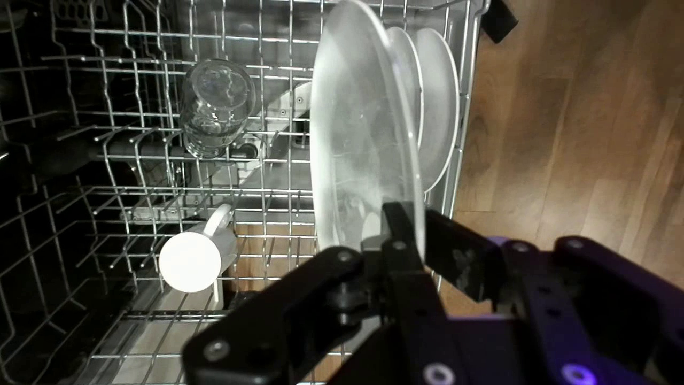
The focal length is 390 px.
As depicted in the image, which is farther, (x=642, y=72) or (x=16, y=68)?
(x=642, y=72)

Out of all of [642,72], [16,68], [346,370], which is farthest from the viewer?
[642,72]

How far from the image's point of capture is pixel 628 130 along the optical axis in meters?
1.206

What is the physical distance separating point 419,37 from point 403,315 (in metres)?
0.411

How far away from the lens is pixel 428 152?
0.448 meters

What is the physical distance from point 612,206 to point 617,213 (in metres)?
0.035

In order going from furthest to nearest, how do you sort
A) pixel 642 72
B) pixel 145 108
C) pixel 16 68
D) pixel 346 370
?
1. pixel 642 72
2. pixel 145 108
3. pixel 16 68
4. pixel 346 370

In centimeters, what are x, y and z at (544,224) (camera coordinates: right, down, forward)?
(66.7, 10.6, 131.1)

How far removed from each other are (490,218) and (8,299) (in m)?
1.217

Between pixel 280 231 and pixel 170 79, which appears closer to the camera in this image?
pixel 170 79

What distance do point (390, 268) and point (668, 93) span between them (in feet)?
4.788

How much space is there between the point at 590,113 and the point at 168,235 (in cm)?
121.1

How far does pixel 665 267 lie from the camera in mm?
1379

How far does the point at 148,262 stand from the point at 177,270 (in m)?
0.153

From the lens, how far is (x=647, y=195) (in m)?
1.282

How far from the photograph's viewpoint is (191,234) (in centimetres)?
52.7

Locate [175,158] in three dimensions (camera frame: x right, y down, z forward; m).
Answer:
(-0.239, -0.049, 0.551)

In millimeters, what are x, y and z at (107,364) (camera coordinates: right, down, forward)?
(-325, 235, 537)

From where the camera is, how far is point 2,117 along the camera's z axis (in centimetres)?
46.4

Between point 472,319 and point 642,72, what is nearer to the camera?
point 472,319

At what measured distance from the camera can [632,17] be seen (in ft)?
3.594

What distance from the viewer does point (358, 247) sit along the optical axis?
0.767ft

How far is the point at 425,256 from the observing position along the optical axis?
16.7cm
